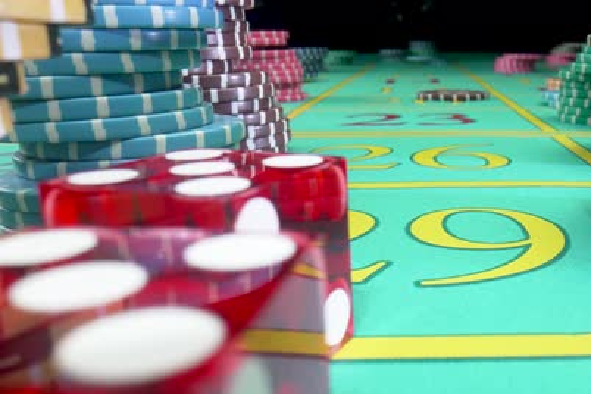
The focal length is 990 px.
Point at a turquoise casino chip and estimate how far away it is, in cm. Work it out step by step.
Location: (144, 144)
Edges: (27, 156), (244, 130)
Apparent size = sqrt((244 - 27)**2 + (156 - 130)**2) = 219 px
Real size ~ 3.8 cm
Distance = focal length * real size / apparent size = 990 * 3.8 / 219 = 17.2 cm
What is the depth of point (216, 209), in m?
0.111
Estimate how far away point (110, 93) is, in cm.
16.7
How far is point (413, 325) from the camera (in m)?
0.140
